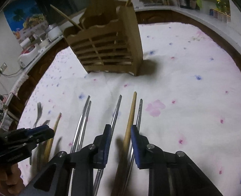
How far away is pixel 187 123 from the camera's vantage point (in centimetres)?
11.9

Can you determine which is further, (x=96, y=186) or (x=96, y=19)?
(x=96, y=19)

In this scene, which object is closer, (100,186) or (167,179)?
(167,179)

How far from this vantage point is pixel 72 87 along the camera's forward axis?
0.25 m

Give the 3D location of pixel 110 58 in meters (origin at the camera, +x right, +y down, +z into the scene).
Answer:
(-0.021, -0.081, 0.197)

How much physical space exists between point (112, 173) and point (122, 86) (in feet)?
0.50

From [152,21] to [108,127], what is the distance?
1210mm

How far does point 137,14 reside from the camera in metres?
0.82

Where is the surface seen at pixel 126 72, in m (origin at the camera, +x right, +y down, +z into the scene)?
(0.013, -0.055, 0.211)

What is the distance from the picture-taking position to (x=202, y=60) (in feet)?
0.58

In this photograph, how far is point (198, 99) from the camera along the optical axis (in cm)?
13.2

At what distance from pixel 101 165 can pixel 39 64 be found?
4.106 feet

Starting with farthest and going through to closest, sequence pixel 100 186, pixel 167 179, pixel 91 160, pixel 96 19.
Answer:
pixel 96 19
pixel 100 186
pixel 91 160
pixel 167 179

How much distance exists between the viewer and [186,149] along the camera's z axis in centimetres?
10.0

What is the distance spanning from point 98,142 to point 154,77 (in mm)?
155

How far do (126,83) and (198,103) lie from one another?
0.14 metres

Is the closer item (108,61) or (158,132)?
(158,132)

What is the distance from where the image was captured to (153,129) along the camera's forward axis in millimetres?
132

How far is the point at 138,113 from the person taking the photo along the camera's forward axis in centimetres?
15.3

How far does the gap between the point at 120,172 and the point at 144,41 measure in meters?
0.34

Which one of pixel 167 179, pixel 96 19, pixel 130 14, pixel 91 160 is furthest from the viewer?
pixel 96 19

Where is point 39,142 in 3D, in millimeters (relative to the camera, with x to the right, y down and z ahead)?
(-138, 74, 119)

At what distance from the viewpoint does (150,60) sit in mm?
221
